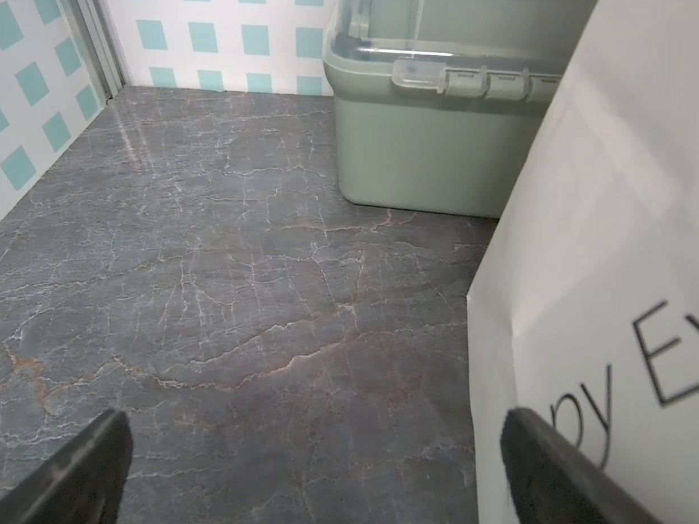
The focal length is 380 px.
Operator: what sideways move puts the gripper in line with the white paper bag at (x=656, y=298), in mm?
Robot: Right by 74 mm
